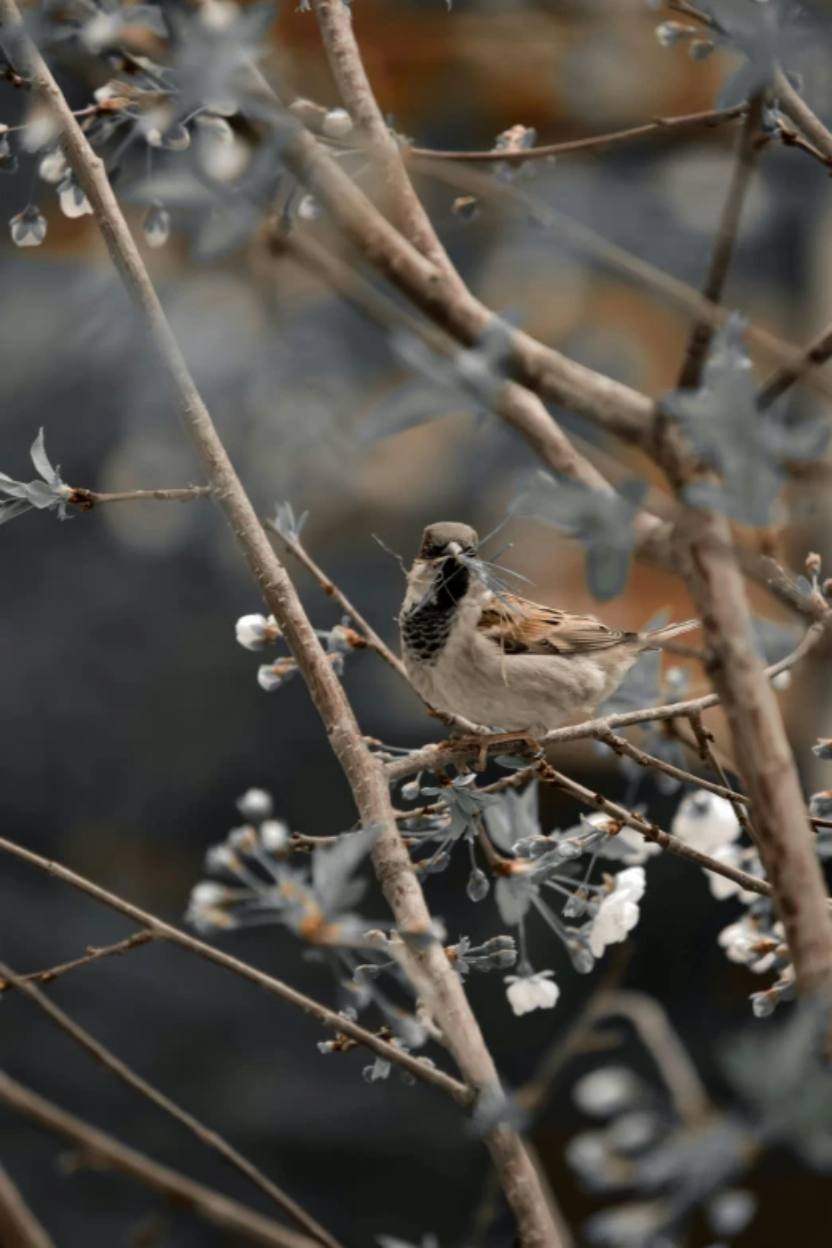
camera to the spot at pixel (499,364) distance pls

around 0.488 m

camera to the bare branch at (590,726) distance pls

around 0.699 m

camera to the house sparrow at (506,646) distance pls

around 0.896 m

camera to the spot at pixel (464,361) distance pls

around 0.483 m

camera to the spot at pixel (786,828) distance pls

around 0.484 m

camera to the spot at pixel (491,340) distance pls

around 0.486 m

